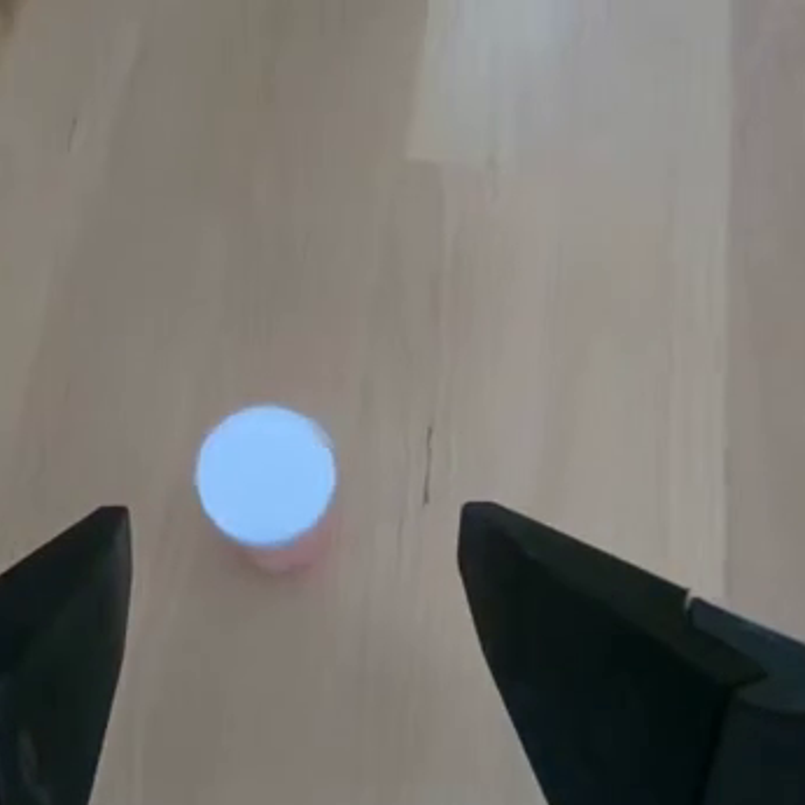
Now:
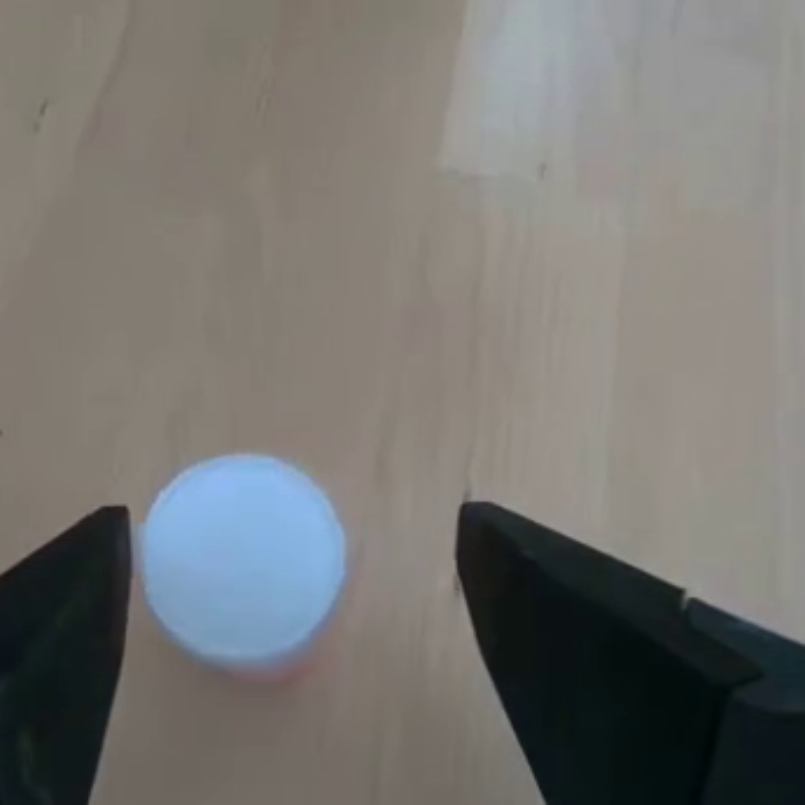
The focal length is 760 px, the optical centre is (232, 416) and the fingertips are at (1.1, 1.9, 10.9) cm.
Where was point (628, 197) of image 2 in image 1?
[561, 187]
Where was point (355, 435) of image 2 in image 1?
[343, 391]
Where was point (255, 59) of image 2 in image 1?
[251, 67]
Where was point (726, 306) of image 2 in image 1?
[636, 286]
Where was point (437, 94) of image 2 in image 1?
[404, 94]
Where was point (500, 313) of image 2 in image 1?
[455, 291]
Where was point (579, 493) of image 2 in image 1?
[512, 445]
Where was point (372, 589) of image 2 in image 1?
[357, 512]
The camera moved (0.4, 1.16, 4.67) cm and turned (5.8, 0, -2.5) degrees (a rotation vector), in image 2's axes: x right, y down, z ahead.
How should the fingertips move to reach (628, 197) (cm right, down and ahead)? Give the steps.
In image 1: (561, 187)
Lens distortion: small
Without the rotation = (561, 187) rotated by (-5.8, 0, 2.5) degrees = (561, 283)
Disparity in y = 283 − 197 = 86 px
Pixels from centre = 283 − 416 = -133 px
Depth = (focal length × move down − pixels from centre × move ahead) ÷ disparity = (760 × 1.16 − (-133) × 4.67) ÷ 86 = (881.6 − (-621.11)) ÷ 86 = 1502.71 ÷ 86 = 17.5 cm
Right of the camera ≈ 9.3 cm
Down from the camera ≈ -5.1 cm
From the fingertips = (right, down, depth) − fingertips = (9.3, -5.1, 17.5) − (1.1, 1.9, 10.9) = (8.2, -7.0, 6.6) cm
Would closing now pinch that exact spot? no
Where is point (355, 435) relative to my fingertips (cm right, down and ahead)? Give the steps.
In image 1: (343, 391)
Lens distortion: small
Without the rotation = (343, 391) rotated by (-5.8, 0, 2.5) degrees = (343, 473)
Disparity in y = 473 − 435 = 38 px
Pixels from centre = 473 − 416 = 57 px
Depth = (focal length × move down − pixels from centre × move ahead) ÷ disparity = (760 × 1.16 − 57 × 4.67) ÷ 38 = (881.6 − 266.19) ÷ 38 = 615.41 ÷ 38 = 16.2 cm
Right of the camera = (x − centre x) × depth ÷ focal length = (355 − 232) × 16.2 ÷ 760 = 2.6 cm
Down from the camera = (y − centre y) × depth ÷ focal length = (435 − 416) × 16.2 ÷ 760 = 0.4 cm
From the fingertips = (right, down, depth) − fingertips = (2.6, 0.4, 16.2) − (1.1, 1.9, 10.9) = (1.5, -1.5, 5.3) cm
Would closing now pinch that exact spot? no
